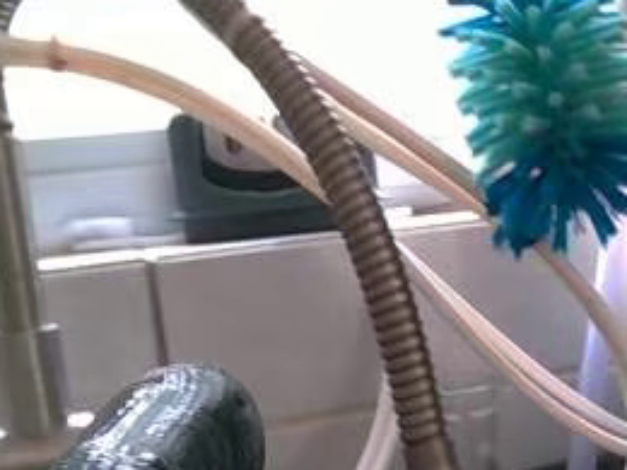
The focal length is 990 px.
Input: How far is pixel (3, 442) away from pixel (104, 273) in centimeters? No need to be exact.
Output: 7 cm
Input: depth from camera for pixel (582, 430)
[centimeters] No need to be exact.
Output: 36 cm
Input: Please tell me whether pixel (425, 179) or pixel (1, 138) is farther from the camera.
Output: Pixel (1, 138)
Input: How far does pixel (10, 218) lie from the point of view of this shot in centimeters? No need to be exact.
Output: 34 cm
Input: Give me the range from the camera to pixel (3, 442). [centimeters] No need to be exact.
Output: 35 cm
Input: Can you estimate how far pixel (10, 218) is from pixel (582, 430) in centimeters? No need to be exact.
Output: 22 cm
Input: Estimate, in the real 3D scene, the distance from pixel (425, 179) to pixel (68, 369). [centimeters] No need to be exact.
Output: 16 cm
Input: From where this photo was taken, how far away is pixel (68, 369) in centimeters? No need to be exact.
Output: 36 cm
